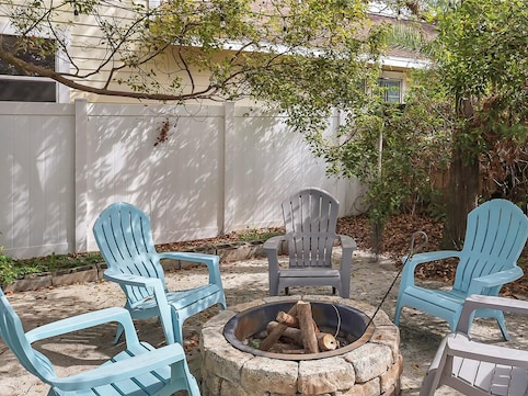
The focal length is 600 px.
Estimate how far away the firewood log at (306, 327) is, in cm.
360.7
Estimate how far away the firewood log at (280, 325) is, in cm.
365.4
